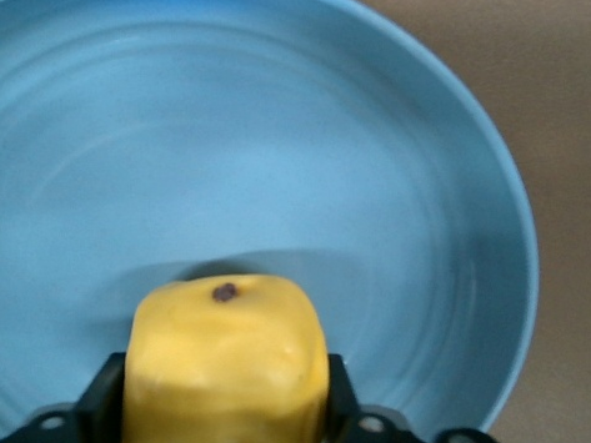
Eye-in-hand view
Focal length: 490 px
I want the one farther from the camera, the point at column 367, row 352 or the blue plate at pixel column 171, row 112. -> The point at column 367, row 352.
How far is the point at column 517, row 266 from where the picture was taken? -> About 13.5 cm.
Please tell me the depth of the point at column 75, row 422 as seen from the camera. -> About 11.5 cm.
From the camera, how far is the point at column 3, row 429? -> About 16.0 cm.
